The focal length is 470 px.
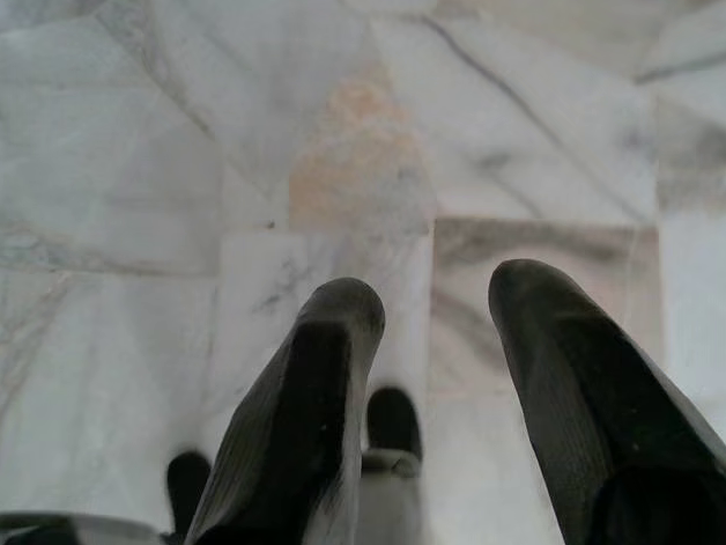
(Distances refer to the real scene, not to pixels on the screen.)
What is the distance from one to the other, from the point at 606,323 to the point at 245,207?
0.686 m

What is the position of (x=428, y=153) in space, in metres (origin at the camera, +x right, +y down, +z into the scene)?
(0.101, -0.183, 0.715)

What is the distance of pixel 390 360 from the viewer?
663 millimetres

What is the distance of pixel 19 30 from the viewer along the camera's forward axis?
34.16 inches

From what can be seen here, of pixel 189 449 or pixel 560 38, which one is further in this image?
pixel 560 38

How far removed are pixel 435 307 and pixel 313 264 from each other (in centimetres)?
18.9

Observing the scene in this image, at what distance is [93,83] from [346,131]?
0.487 meters

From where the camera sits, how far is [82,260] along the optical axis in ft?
2.385

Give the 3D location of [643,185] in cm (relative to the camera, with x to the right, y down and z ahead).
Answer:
(41.9, -12.9, 68.7)

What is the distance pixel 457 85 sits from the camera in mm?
737

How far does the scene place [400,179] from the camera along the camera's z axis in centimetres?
71.0

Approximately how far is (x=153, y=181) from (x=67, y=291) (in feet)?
0.705

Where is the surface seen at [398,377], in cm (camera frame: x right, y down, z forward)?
(5.1, 14.9, 65.8)

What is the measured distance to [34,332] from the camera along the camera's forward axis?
0.707m

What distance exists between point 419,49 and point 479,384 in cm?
53.5

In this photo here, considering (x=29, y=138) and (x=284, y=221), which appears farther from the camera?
(x=29, y=138)

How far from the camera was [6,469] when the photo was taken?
67.4cm

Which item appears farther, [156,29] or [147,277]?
[156,29]

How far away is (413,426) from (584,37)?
0.687 meters

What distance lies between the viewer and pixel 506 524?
0.613 metres

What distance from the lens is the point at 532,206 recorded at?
2.265 feet
